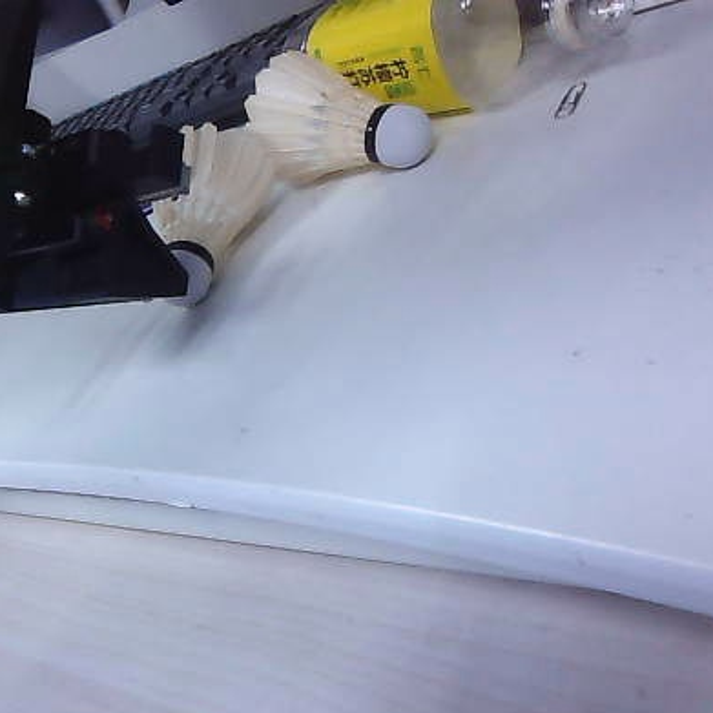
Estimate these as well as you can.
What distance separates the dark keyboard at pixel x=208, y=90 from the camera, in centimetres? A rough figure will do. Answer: 58 cm.
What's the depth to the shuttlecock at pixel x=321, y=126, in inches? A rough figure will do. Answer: 15 in.
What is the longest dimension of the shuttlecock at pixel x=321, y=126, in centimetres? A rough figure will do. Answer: 8 cm.
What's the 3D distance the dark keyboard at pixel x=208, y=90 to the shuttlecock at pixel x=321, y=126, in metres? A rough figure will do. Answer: 0.23 m.
